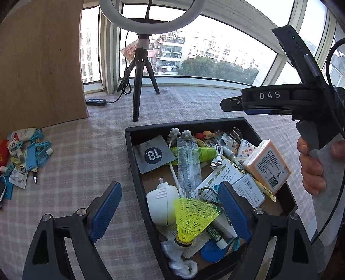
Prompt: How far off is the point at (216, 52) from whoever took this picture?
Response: 18.9 inches

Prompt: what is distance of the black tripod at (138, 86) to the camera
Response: 12.8 inches

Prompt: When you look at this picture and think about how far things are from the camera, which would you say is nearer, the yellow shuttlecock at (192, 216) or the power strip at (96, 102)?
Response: the yellow shuttlecock

